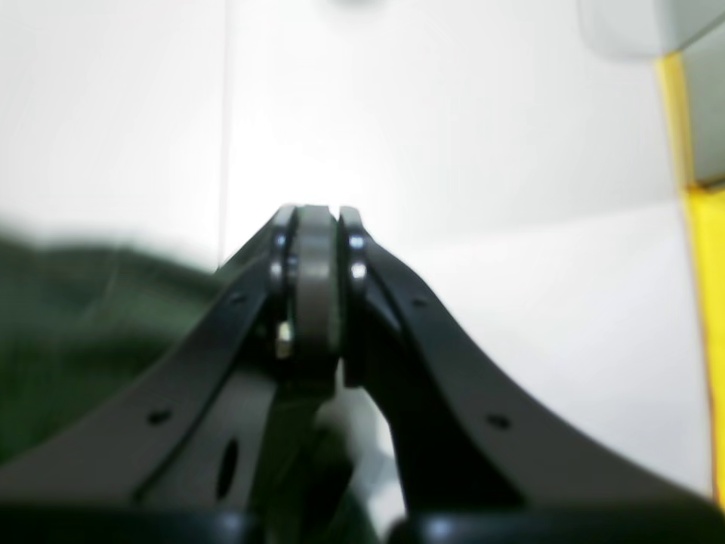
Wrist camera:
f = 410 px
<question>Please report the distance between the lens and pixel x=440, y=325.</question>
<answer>8.0 cm</answer>
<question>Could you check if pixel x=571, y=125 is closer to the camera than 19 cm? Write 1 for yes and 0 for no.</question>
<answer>0</answer>
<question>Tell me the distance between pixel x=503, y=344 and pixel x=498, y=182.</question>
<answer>11.3 cm</answer>
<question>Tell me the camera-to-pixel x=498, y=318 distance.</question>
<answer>28.8 cm</answer>
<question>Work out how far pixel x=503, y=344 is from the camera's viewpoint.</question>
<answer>28.7 cm</answer>
